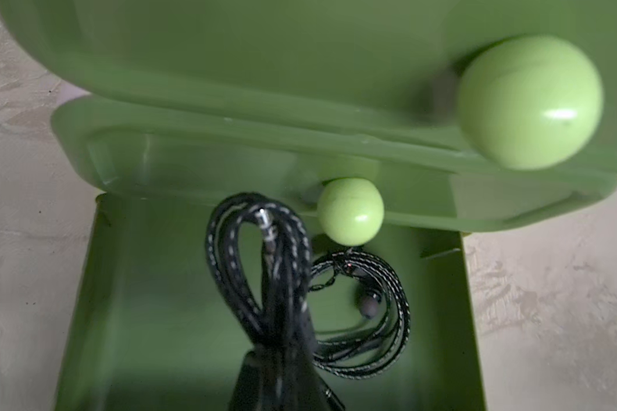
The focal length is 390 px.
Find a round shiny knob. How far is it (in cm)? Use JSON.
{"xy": [528, 91], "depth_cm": 6.5}
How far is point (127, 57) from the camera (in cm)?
7.7
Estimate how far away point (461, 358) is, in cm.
21.1
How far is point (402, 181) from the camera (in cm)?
13.7
